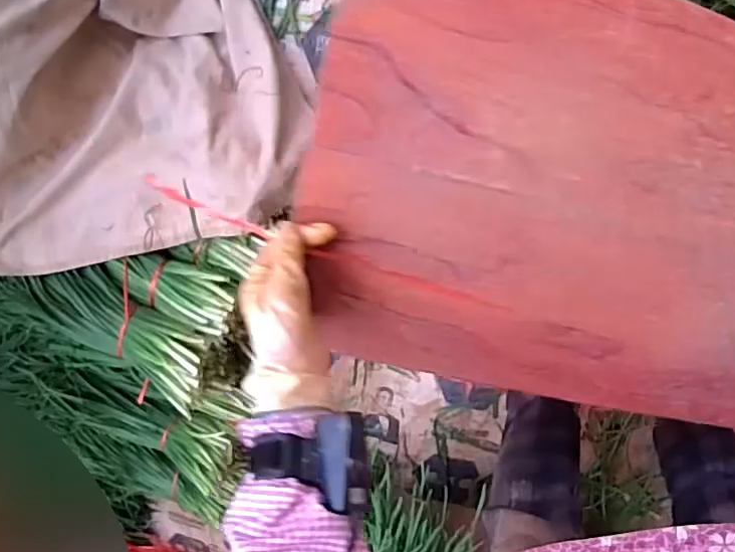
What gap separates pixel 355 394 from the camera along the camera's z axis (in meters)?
1.089

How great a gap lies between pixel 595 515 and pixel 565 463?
1.965ft

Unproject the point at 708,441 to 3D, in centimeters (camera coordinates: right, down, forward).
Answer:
(40.7, 20.3, 64.9)

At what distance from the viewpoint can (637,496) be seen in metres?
1.123

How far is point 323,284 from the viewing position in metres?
0.538

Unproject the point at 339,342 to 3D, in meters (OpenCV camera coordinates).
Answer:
(-0.026, 0.061, 0.564)

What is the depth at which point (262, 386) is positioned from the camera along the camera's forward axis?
46.0 cm

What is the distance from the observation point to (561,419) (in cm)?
73.7

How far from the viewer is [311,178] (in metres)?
0.496

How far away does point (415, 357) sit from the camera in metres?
0.570

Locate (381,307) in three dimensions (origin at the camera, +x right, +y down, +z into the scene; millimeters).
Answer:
(13, 28, 545)

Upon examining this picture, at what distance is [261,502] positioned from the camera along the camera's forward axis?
413 mm

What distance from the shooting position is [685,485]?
60.9cm
